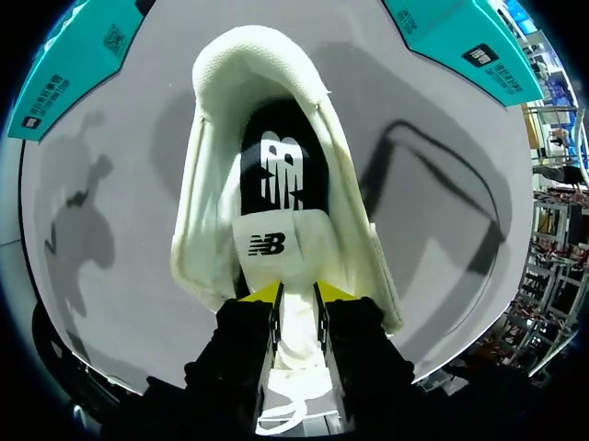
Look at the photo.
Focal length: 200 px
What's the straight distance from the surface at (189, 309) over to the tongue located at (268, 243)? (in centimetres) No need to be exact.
about 15 cm
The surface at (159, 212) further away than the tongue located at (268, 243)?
yes
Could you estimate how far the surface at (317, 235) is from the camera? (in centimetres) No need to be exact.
about 11 cm
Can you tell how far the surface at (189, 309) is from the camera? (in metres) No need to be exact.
about 0.17 m
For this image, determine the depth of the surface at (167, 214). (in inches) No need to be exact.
about 6 in
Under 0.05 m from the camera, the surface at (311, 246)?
no
